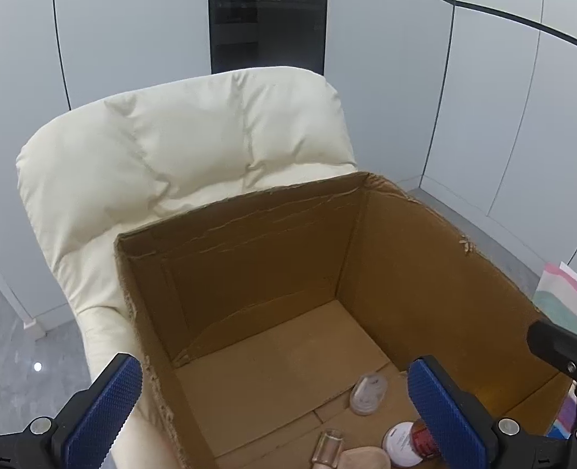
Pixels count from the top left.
1. For this photo, is point [78, 187] or point [406, 127] closer to the camera?
point [78, 187]
2. What's the range from the camera to point [475, 110]?
120.4 centimetres
3. Which is nearer in depth, point [44, 383] or point [423, 335]?
point [423, 335]
4. Estimate how far point [406, 127] lies from point [315, 364] in the physical scene.
124.6 centimetres
